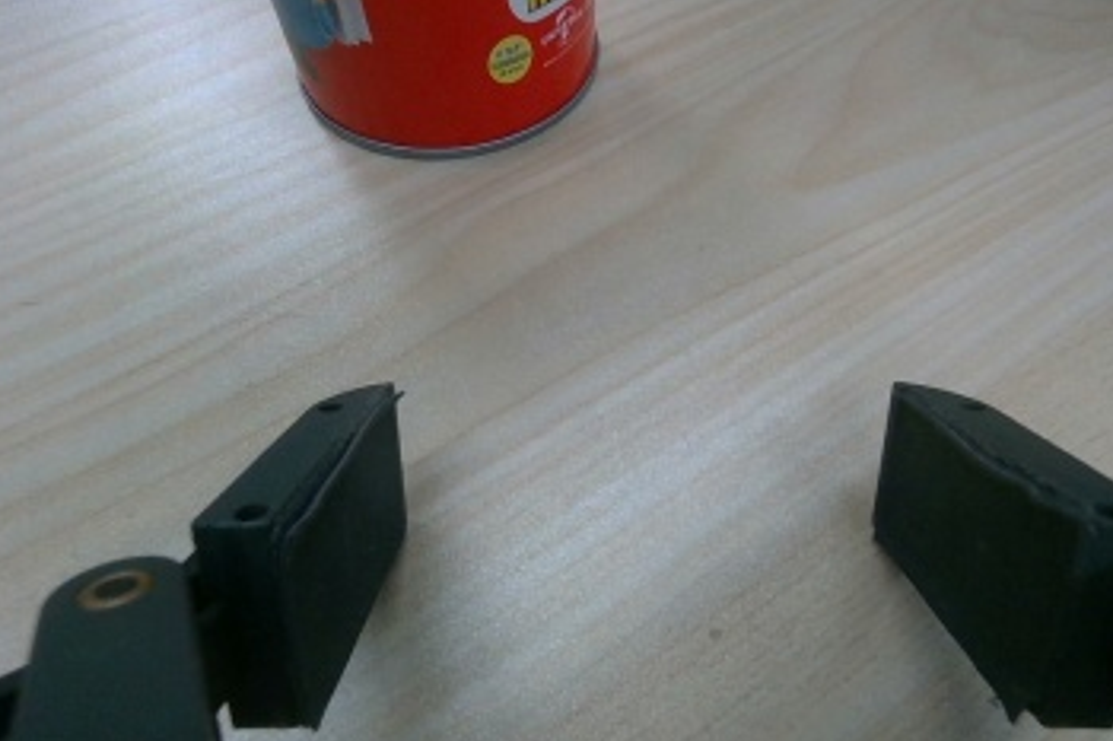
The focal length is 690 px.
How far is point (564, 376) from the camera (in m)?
0.122
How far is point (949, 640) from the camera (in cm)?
10.1
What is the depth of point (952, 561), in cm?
7.9
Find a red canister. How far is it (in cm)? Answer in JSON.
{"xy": [443, 71], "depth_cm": 12.8}
